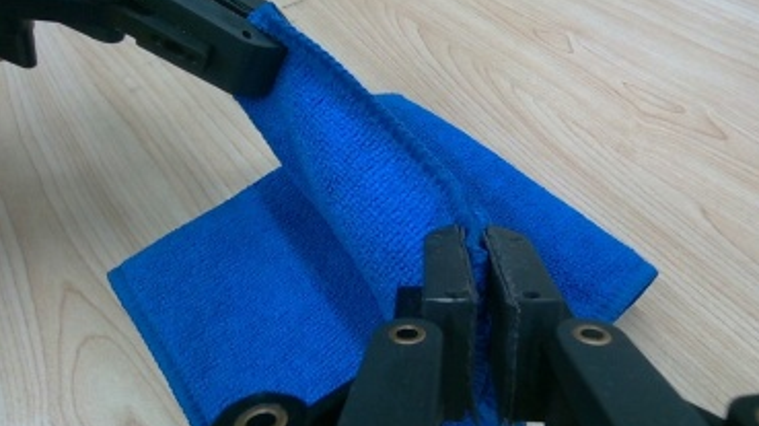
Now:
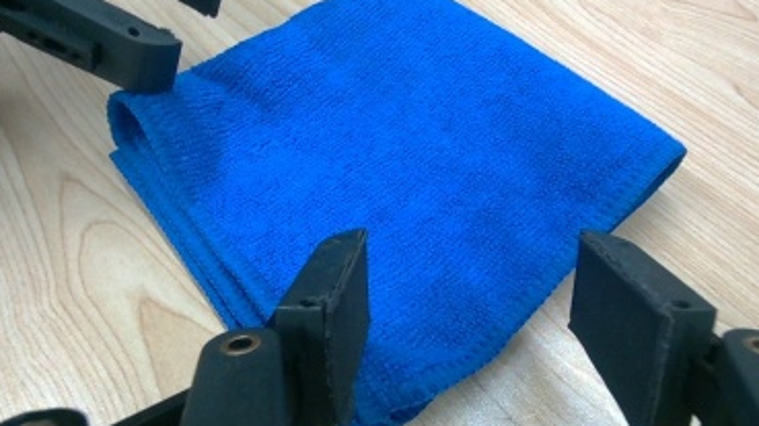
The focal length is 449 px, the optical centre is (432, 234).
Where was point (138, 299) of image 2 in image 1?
[124, 421]
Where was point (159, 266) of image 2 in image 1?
[146, 386]
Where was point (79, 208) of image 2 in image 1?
[77, 321]
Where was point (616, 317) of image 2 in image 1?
on the gripper
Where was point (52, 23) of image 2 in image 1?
moved
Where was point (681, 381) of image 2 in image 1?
on the gripper
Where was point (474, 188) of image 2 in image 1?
hidden
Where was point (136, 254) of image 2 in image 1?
[126, 372]
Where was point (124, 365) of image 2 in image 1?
out of view
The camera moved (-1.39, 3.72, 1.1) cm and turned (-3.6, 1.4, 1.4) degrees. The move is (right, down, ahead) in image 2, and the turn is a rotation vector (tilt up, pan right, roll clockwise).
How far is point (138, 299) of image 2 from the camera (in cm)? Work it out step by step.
In image 1: (124, 421)
Lens distortion: small
With the camera's turn undone = (124, 421) rotated by (3.6, -1.4, -1.4) degrees = (120, 399)
Shift in y = 399 - 299 = 100 px
Pixels from centre = 399 - 234 = 165 px
Depth = (focal length * move down - pixels from centre * move ahead) / shift = (449 * 3.72 - 165 * 1.1) / 100 = (1670.28 - 181.5) / 100 = 1488.78 / 100 = 14.9 cm
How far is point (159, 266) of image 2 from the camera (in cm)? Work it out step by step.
In image 1: (146, 386)
Lens distortion: small
With the camera's turn undone = (146, 386) rotated by (3.6, -1.4, -1.4) degrees = (140, 364)
Shift in y = 364 - 266 = 98 px
Pixels from centre = 364 - 234 = 130 px
Depth = (focal length * move down - pixels from centre * move ahead) / shift = (449 * 3.72 - 130 * 1.1) / 98 = (1670.28 - 143) / 98 = 1527.28 / 98 = 15.6 cm
